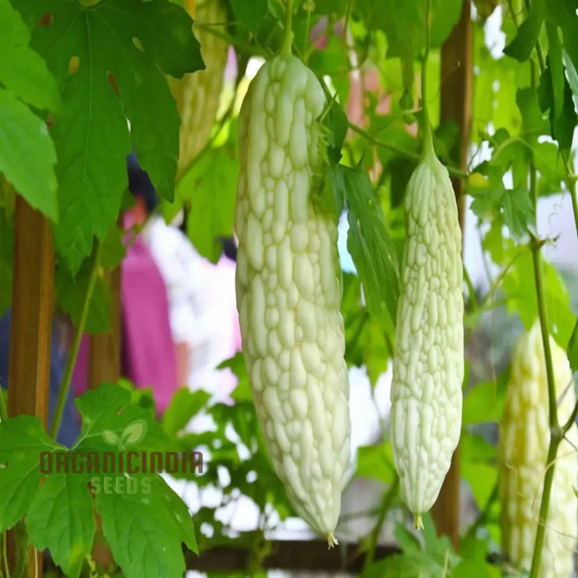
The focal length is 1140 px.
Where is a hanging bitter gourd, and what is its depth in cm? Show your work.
Position in the image: (293, 289)
Endpoints: (273, 60), (314, 529)
Size in the image = sqrt((314 - 273)**2 + (529 - 60)**2) = 471 px
Actual size ~ 23.7 cm
Distance from the camera = focal length * actual size / size in the image = 1140 * 23.7 / 471 = 57.4 cm
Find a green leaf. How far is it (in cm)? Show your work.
Position in the image: (371, 245)
Endpoints: (354, 170), (394, 322)
Size in the image = sqrt((394 - 354)**2 + (322 - 170)**2) = 157 px
Actual size ~ 8.1 cm
Distance from the camera = focal length * actual size / size in the image = 1140 * 8.1 / 157 = 58.8 cm
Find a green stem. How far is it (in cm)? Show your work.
Position in the image: (74, 346)
Endpoints: (54, 438), (100, 245)
Size in the image = sqrt((100 - 54)**2 + (438 - 245)**2) = 198 px
Actual size ~ 12.2 cm
Distance from the camera = focal length * actual size / size in the image = 1140 * 12.2 / 198 = 70.2 cm
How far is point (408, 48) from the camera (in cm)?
67.2
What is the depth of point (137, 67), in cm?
60.7
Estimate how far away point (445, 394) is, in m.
0.593
